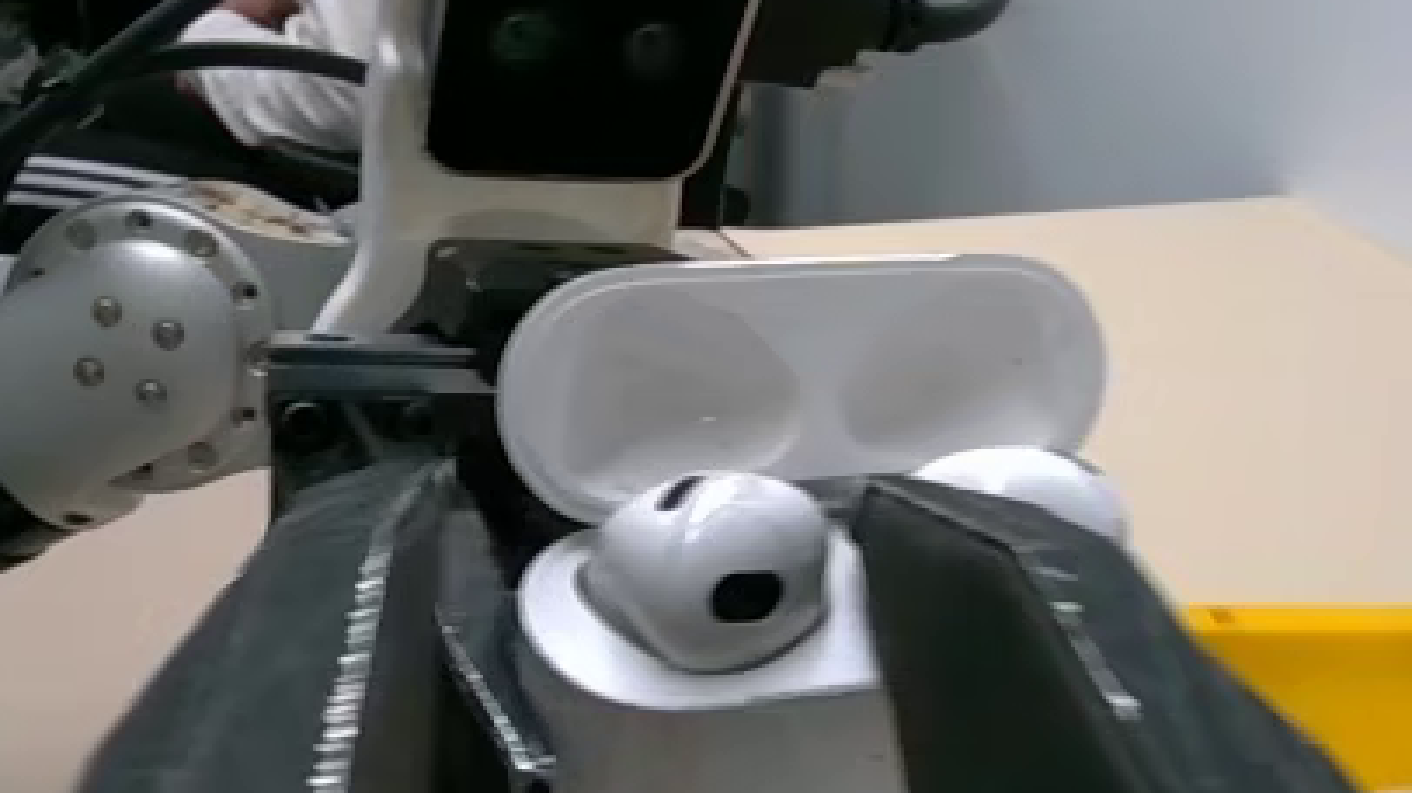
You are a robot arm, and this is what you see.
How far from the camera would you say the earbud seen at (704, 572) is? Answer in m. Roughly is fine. 0.11
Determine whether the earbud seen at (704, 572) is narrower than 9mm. no
